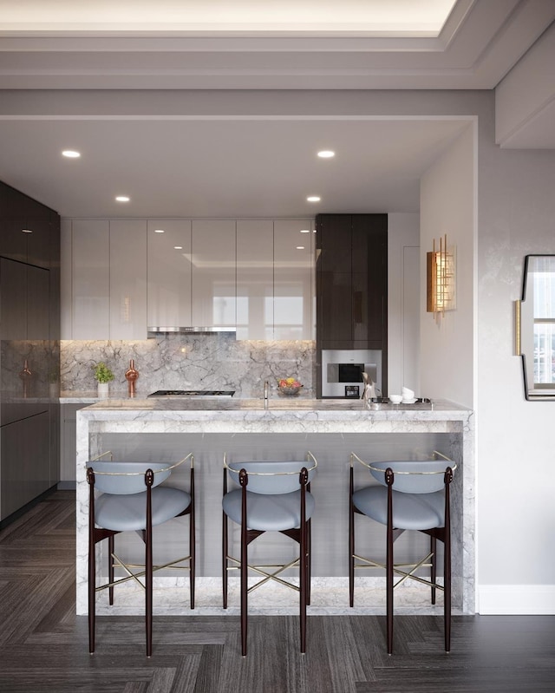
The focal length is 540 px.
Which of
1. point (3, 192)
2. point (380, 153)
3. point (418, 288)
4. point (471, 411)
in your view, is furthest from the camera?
point (418, 288)

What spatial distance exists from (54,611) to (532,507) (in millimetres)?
2699

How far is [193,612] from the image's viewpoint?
9.62ft

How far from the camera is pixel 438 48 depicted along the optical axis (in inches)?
101

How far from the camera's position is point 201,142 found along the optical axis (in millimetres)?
3307

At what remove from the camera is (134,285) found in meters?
5.40

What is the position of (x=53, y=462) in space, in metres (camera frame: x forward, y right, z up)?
(5.16, -2.15, -1.12)

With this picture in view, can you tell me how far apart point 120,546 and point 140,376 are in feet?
8.86

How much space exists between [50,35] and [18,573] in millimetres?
3121

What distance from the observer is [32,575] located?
11.2ft

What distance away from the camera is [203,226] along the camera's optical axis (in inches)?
212

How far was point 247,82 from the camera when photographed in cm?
284

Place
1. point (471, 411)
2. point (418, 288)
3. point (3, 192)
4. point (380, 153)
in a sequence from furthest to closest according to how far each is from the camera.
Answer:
point (418, 288)
point (3, 192)
point (380, 153)
point (471, 411)

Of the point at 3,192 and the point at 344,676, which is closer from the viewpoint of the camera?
the point at 344,676

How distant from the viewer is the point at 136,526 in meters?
2.59

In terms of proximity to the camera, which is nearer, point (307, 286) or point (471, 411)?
point (471, 411)

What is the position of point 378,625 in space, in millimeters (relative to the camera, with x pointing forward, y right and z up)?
(2820, 531, -1467)

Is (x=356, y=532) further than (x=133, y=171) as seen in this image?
No

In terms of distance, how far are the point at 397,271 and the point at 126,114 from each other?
10.1ft

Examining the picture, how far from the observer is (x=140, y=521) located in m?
2.60

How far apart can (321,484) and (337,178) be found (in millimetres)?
2286

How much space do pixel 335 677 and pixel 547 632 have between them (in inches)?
46.8

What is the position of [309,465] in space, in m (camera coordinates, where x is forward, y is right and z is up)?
(2.68, 0.16, -0.59)
